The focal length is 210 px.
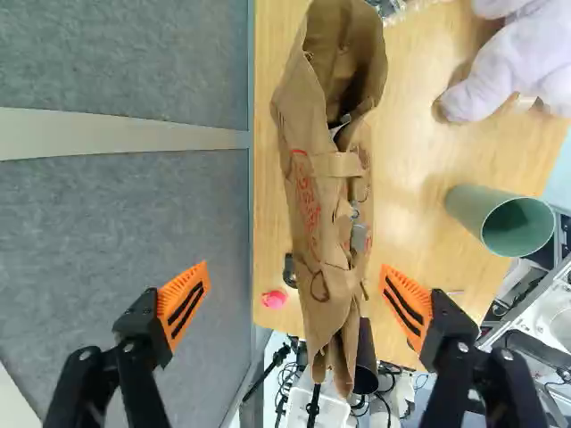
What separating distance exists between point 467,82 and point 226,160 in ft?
1.512

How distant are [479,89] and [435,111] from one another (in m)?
0.083

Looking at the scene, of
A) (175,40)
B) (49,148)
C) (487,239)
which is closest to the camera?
(49,148)

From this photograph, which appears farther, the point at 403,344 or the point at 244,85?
the point at 403,344

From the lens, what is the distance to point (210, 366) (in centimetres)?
54.7

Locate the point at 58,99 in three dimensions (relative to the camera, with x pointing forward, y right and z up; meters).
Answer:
(0.190, -0.217, 0.114)

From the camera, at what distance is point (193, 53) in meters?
0.337

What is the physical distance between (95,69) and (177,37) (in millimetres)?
149

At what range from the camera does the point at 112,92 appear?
0.236 m

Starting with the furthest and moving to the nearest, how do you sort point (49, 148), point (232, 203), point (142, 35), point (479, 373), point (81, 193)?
point (232, 203) > point (142, 35) > point (81, 193) > point (49, 148) > point (479, 373)

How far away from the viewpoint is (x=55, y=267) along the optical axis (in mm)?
210

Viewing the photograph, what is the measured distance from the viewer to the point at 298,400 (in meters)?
0.753

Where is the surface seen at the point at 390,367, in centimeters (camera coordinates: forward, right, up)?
(96.2, 44.7, -66.6)

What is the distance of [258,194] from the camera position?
1.836 feet

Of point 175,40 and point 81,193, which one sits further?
point 175,40

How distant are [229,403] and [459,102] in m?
1.019

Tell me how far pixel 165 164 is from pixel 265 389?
2.191 m

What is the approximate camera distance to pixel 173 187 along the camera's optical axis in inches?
13.55

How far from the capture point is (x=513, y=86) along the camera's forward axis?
296 millimetres

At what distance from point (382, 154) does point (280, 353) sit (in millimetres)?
1073

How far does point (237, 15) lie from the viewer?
426 mm

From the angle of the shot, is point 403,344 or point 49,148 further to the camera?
point 403,344

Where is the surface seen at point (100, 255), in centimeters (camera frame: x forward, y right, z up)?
(25.1, -22.8, -4.0)
